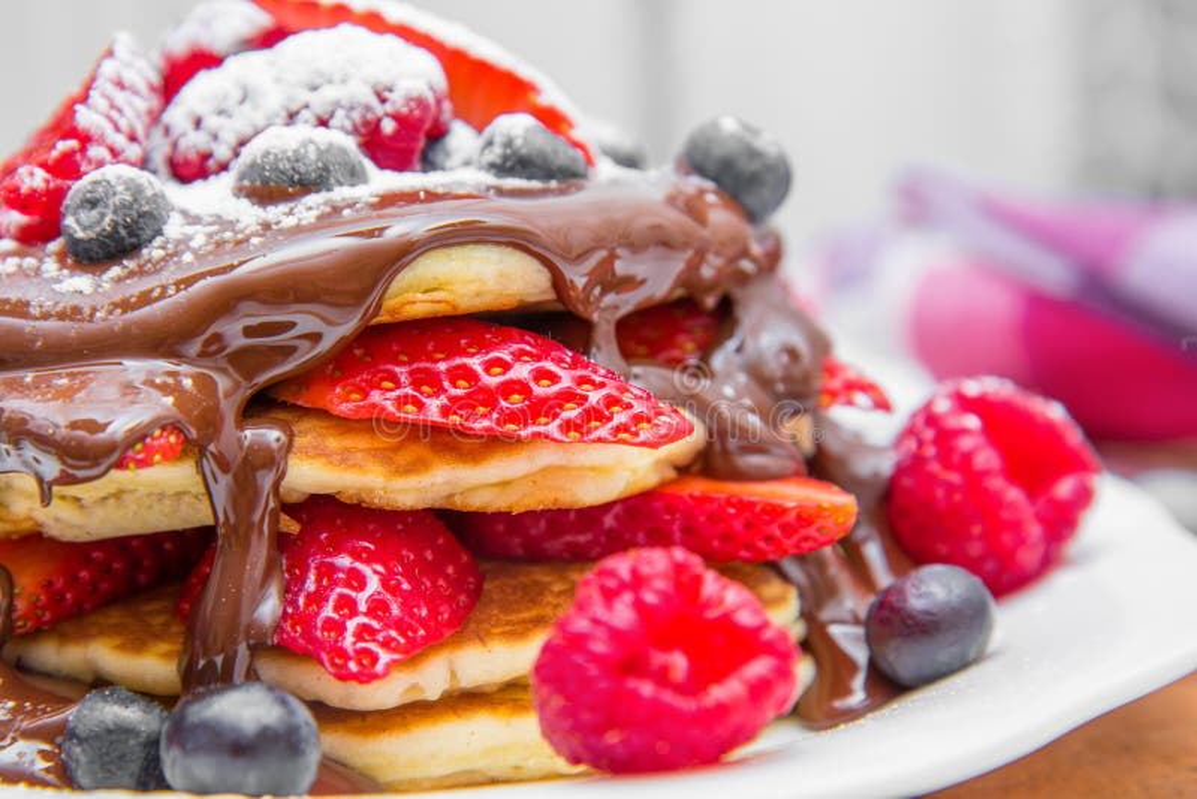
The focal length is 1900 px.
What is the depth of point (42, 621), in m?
0.163
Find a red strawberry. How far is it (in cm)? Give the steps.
Pixel: (484, 386)
Edges: (274, 389), (693, 425)
Span in the image = sqrt((693 - 274)^2 + (425 - 389)^2) = 421 px
Actual span ≈ 3.5 cm
Depth = focal length * actual span / span in the image = 1900 * 3.5 / 421 = 15.8 cm
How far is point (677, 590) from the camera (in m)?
0.144
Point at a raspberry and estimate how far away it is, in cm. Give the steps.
Pixel: (308, 98)
Edges: (162, 118), (443, 83)
Span in the image = sqrt((443 - 162)^2 + (118 - 83)^2) = 283 px
Actual span ≈ 2.6 cm
Depth = focal length * actual span / span in the image = 1900 * 2.6 / 283 = 17.5 cm
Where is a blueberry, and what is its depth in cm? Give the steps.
Pixel: (301, 160)
Edges: (237, 160), (364, 160)
Span in the image = 364 - 237 = 127 px
Actual span ≈ 1.1 cm
Depth = focal length * actual span / span in the image = 1900 * 1.1 / 127 = 16.5 cm
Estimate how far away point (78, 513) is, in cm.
16.0
